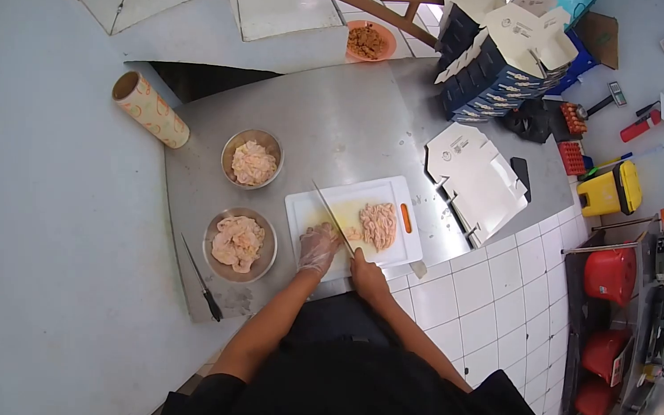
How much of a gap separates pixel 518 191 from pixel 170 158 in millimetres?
1161

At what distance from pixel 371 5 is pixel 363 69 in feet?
0.87

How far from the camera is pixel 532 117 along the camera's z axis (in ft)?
2.67

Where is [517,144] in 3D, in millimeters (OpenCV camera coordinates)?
(723, -241, 861)

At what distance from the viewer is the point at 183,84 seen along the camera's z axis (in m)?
1.03

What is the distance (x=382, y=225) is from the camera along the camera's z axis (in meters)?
0.72

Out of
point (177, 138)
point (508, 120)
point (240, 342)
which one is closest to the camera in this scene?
point (240, 342)

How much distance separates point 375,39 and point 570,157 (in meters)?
2.21

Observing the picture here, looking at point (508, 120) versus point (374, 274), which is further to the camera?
point (508, 120)

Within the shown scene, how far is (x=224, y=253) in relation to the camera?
0.67 m

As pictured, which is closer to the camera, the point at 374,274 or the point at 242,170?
the point at 374,274

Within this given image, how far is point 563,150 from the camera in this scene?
1.74 meters

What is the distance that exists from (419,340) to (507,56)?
79.9 cm

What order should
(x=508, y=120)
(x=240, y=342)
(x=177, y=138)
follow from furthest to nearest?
1. (x=508, y=120)
2. (x=177, y=138)
3. (x=240, y=342)

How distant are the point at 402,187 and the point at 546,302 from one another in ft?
6.21

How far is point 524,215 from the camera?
785mm

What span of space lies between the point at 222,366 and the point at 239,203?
1.582 ft

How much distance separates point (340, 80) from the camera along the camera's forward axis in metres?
0.87

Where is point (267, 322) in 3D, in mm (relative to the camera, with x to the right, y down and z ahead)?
(-115, 206, 450)

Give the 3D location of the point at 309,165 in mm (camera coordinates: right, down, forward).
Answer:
(-63, -121, 785)

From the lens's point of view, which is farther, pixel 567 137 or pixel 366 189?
pixel 567 137

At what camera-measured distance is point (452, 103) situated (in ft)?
2.49

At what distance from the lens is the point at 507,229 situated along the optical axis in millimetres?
787
